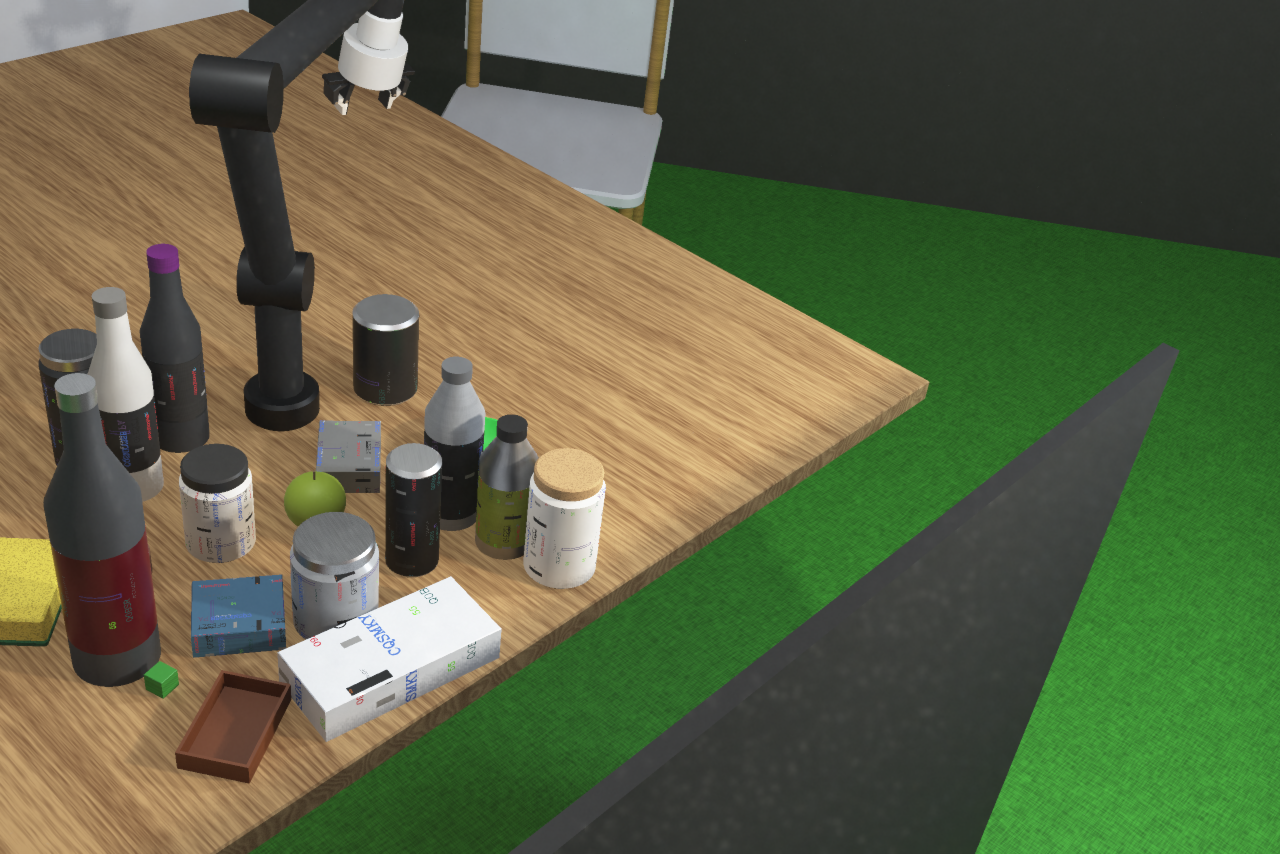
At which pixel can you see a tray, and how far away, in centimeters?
(234,727), 122.1 centimeters

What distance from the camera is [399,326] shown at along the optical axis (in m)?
1.56

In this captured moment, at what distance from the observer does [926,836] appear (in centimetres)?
177.6

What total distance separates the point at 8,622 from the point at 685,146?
2.79 metres

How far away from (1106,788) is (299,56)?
65.07 inches

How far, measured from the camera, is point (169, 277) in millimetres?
1404

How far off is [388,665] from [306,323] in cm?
62.5

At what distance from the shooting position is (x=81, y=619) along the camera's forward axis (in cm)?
119.8

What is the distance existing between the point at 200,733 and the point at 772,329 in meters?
0.93

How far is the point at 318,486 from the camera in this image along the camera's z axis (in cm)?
140.9

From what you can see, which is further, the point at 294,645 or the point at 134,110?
the point at 134,110

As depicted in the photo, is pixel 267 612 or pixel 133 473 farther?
pixel 133 473

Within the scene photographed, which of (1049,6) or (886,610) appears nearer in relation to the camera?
(886,610)

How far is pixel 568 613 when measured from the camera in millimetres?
1383

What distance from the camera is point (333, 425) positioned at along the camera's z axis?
5.030 ft

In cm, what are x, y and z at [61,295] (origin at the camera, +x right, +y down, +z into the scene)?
(-71.0, -16.1, 172.9)

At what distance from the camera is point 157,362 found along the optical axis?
1444 mm

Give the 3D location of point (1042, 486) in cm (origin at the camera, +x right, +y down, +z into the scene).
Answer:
(40.1, 5.9, 140.2)
